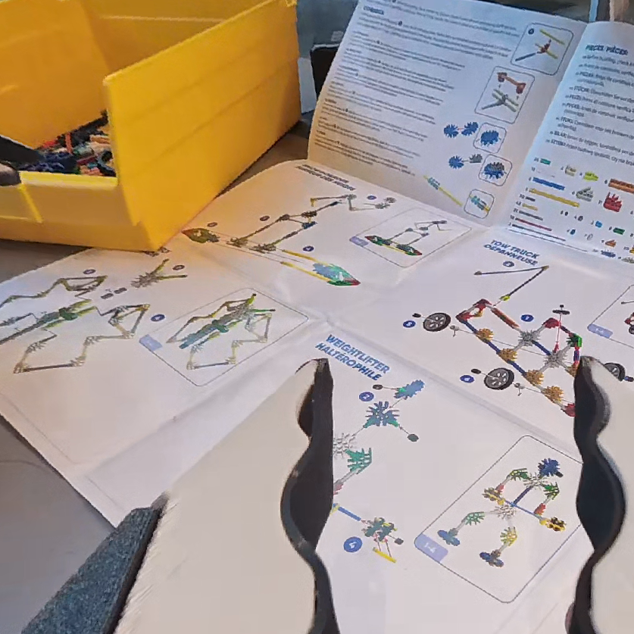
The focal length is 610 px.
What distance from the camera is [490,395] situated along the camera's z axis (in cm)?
27.5

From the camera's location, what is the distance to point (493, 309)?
0.335 meters

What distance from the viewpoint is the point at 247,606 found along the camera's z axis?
74mm

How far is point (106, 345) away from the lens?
355mm

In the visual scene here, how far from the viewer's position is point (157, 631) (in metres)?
0.073

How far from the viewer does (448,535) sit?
0.697ft

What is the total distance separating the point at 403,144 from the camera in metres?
0.474

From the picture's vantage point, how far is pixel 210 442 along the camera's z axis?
280 mm
